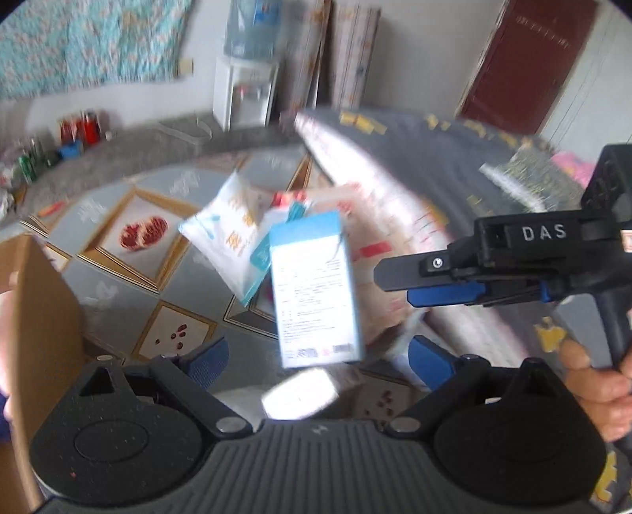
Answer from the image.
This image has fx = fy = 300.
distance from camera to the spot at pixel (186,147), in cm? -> around 125.9 centimetres
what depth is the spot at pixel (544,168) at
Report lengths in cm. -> around 50.7 centimetres
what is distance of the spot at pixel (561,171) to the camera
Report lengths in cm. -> around 59.2 centimetres
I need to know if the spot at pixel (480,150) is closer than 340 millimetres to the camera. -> no
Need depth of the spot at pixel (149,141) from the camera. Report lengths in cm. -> around 124.3 centimetres
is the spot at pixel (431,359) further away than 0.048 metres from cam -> yes
